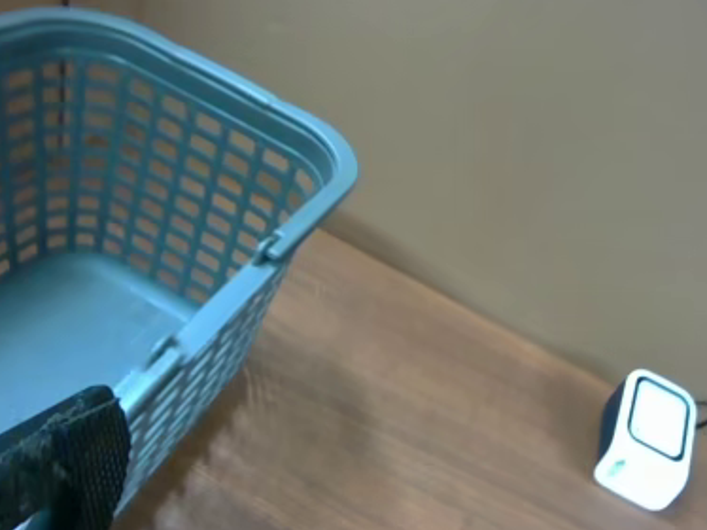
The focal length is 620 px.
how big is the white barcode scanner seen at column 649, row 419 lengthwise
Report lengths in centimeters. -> close to 14.2 centimeters
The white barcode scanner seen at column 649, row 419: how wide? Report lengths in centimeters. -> 10.0 centimeters or so.
